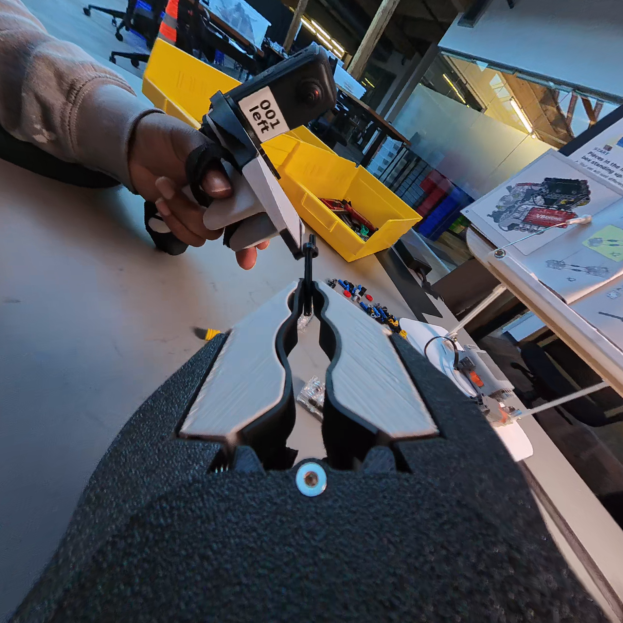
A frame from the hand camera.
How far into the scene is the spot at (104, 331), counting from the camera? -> About 7.0 inches.
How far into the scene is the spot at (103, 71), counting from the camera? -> About 9.0 inches.
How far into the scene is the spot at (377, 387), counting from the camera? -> About 3.0 inches.
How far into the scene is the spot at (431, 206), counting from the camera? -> About 183.4 inches.
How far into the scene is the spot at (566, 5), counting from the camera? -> About 127.2 inches.
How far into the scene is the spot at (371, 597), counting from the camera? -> About 1.5 inches.
